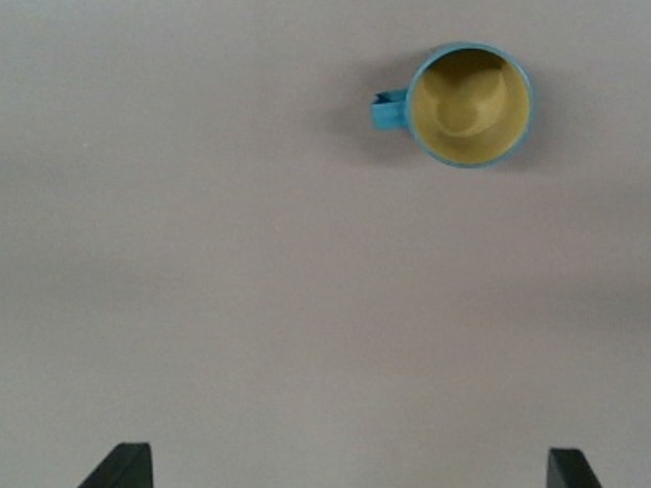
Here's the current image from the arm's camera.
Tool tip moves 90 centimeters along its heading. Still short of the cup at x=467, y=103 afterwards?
No.
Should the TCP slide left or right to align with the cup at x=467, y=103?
The answer is right.
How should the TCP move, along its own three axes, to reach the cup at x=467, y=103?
It's 6.8 centimeters to the right, 10.7 centimeters up and 38.2 centimeters forward in the gripper's frame.
